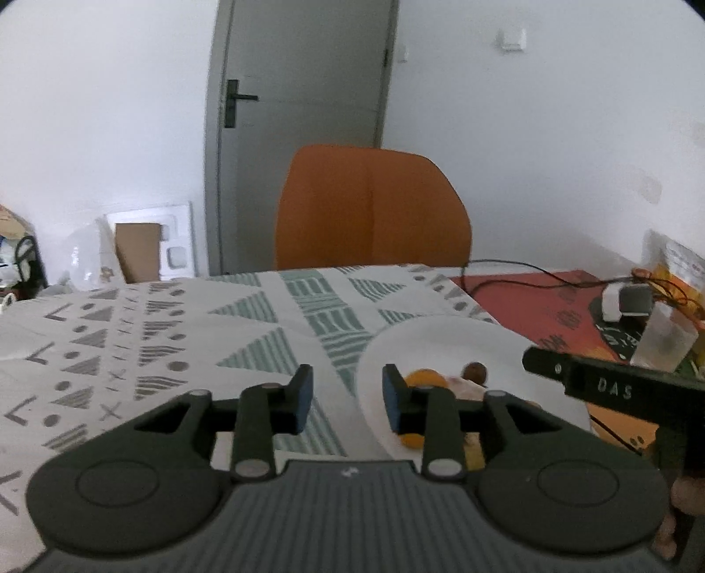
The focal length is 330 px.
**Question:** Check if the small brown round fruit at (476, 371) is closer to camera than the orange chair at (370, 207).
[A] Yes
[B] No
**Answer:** A

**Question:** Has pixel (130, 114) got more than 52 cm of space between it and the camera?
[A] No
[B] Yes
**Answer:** B

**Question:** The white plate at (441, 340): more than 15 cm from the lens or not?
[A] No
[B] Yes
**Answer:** B

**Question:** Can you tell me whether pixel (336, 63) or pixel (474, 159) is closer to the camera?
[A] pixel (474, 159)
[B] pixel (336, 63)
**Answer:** A

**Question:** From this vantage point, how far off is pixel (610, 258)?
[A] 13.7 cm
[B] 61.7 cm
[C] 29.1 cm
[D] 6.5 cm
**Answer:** B

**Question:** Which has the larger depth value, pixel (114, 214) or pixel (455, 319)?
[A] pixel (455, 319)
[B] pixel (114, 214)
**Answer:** B

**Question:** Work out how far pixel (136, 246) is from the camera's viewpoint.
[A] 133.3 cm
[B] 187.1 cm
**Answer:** A

